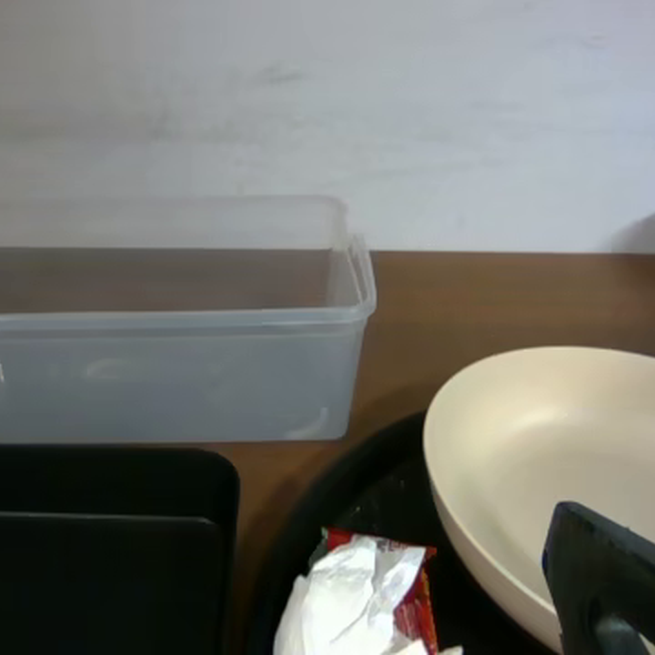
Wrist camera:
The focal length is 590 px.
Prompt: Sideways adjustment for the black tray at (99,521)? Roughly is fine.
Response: 3 in to the left.

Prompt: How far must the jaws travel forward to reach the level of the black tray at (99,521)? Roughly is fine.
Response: 6 in.

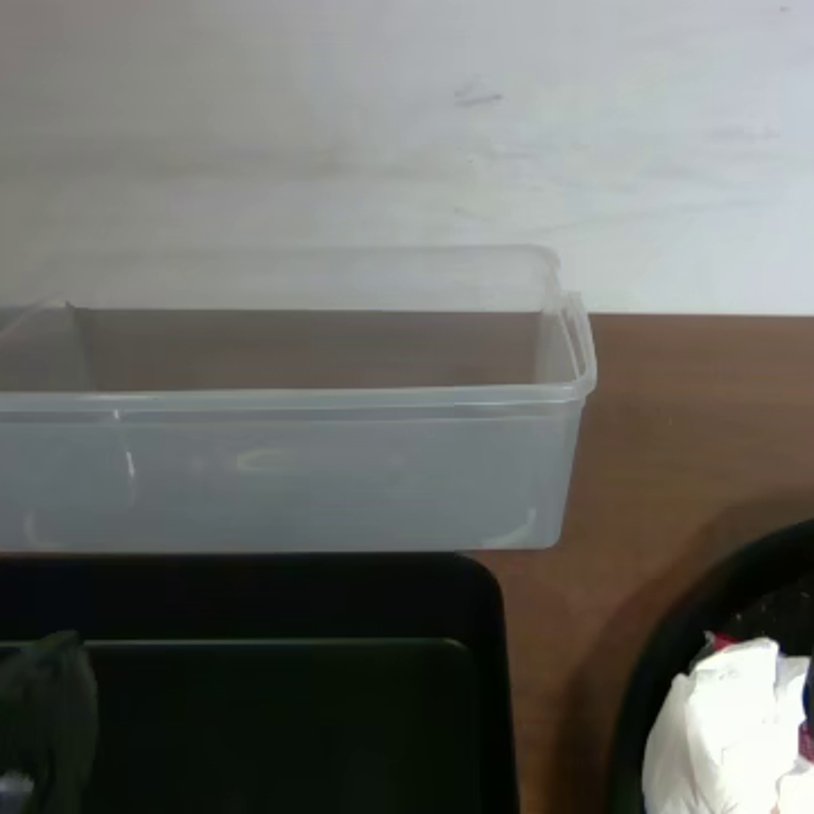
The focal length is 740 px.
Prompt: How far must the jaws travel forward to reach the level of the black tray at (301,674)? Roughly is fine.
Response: 6 in.

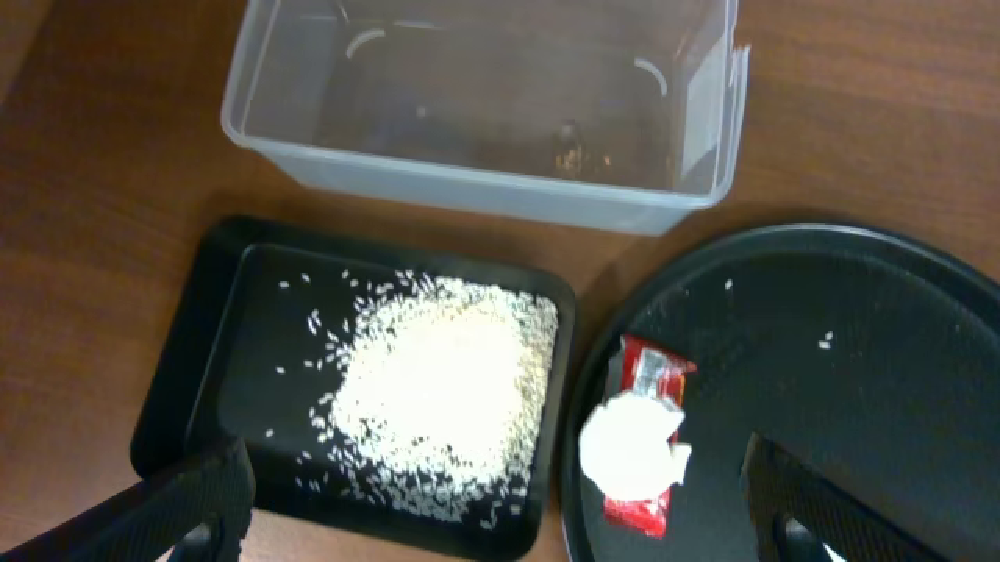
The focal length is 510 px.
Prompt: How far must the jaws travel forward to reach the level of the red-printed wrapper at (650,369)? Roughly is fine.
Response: 8 in.

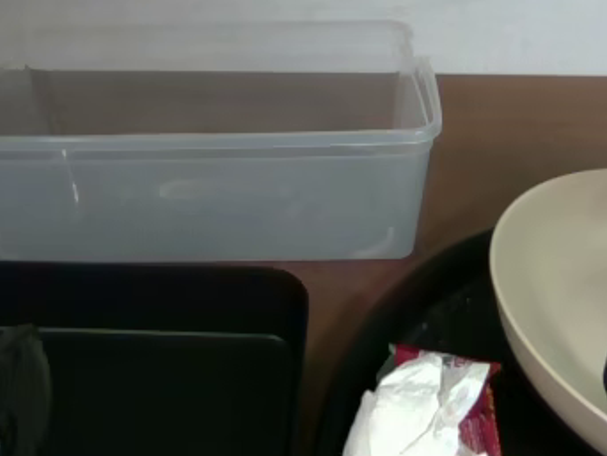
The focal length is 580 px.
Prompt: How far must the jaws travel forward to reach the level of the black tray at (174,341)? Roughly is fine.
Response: 6 in.

